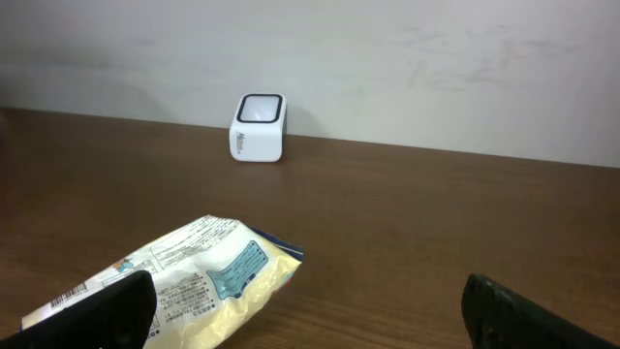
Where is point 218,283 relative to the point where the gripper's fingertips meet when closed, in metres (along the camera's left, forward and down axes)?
(0.077, 0.176, 0.060)

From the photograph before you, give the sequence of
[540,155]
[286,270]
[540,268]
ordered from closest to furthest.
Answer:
1. [286,270]
2. [540,268]
3. [540,155]

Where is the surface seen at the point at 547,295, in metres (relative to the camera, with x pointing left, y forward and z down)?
(-0.235, 0.304, 0.119)

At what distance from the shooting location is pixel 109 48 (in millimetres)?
685

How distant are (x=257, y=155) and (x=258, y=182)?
6.9 centimetres

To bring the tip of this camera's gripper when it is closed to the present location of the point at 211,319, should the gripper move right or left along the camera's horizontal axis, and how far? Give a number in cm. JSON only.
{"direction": "left", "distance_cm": 7.7}

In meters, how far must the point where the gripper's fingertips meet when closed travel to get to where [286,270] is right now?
0.185

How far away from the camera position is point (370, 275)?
0.325m

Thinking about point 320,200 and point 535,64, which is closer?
point 320,200

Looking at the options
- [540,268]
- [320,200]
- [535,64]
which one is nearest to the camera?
[540,268]

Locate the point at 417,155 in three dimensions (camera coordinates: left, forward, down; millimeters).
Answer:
(-201, 576, -33)

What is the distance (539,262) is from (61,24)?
969mm

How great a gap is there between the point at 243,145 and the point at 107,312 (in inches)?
18.72

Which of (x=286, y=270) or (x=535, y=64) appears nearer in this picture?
(x=286, y=270)

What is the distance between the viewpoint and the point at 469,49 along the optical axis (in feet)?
1.678

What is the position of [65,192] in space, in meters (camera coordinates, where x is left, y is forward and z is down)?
(0.363, 0.467, 0.029)

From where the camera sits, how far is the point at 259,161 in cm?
55.3

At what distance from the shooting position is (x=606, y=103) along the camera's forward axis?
0.498 metres

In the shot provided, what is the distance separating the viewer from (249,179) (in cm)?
50.2

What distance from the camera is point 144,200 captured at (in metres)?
0.451

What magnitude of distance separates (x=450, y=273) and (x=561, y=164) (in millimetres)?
390

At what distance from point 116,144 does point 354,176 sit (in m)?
0.474

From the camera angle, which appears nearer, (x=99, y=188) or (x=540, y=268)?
(x=540, y=268)

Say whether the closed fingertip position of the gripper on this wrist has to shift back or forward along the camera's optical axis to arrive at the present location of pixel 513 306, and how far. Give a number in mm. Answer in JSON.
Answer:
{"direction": "back", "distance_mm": 22}

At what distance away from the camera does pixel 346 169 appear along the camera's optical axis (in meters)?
0.531

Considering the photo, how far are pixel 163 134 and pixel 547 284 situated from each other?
684 mm

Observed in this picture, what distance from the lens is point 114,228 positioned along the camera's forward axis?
15.49 inches
